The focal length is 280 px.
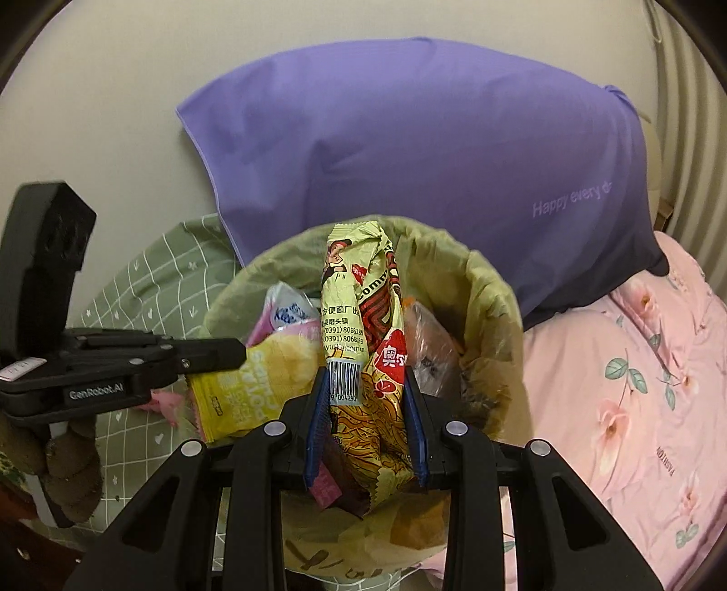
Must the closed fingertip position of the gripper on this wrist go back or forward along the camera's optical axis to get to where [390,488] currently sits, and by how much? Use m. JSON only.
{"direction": "back", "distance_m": 0.029}

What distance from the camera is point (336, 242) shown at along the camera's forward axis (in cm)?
14.3

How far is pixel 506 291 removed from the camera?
13.3 centimetres

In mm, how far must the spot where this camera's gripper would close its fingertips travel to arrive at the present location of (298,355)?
49

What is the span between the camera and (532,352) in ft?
1.345

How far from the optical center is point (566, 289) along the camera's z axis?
0.463 metres

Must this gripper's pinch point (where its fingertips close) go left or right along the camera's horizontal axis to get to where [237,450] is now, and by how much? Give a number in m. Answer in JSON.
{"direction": "left", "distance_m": 0.037}

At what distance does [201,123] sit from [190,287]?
22.1 cm

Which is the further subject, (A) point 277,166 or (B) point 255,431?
(A) point 277,166

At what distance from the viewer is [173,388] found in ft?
0.938

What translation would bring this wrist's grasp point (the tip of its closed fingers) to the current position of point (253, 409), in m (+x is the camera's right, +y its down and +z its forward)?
(-0.065, 0.024, 0.018)

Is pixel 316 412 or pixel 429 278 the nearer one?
pixel 316 412

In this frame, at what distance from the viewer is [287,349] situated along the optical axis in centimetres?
15.8

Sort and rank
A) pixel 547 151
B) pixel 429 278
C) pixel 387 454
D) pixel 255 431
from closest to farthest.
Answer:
pixel 255 431 → pixel 387 454 → pixel 429 278 → pixel 547 151

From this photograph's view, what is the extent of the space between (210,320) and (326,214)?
0.162 metres

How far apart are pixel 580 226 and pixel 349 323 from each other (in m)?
0.521

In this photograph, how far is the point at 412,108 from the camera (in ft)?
0.837

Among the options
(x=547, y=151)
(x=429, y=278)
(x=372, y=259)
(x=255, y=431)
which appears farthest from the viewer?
(x=547, y=151)

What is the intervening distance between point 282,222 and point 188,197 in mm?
202

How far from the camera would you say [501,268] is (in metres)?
0.412

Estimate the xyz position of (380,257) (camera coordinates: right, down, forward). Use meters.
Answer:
(0.009, -0.025, 0.143)

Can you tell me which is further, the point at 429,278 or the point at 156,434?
the point at 156,434

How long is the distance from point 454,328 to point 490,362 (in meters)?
0.066

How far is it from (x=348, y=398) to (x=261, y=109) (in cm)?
31.4

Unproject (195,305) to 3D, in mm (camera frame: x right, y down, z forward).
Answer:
(-219, -1, 320)

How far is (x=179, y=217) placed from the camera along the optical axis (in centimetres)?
35.2

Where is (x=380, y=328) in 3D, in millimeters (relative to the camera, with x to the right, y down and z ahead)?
(7, 10, 125)
